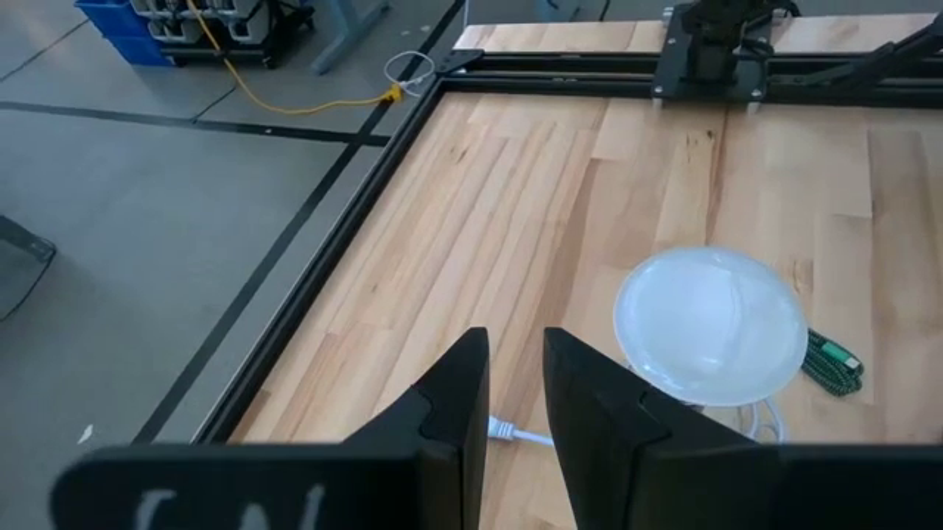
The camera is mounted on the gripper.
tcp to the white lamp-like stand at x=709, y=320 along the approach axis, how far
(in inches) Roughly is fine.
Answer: 5 in.
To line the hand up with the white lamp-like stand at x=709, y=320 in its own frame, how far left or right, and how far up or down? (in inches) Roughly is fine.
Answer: 4 in right, then 2 in down.
